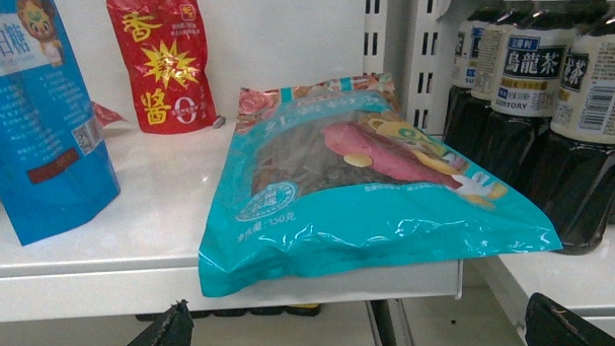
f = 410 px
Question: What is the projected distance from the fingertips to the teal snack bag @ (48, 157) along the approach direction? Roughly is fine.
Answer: Around 0.18 m.

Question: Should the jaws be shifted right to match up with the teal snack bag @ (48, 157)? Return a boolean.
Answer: False

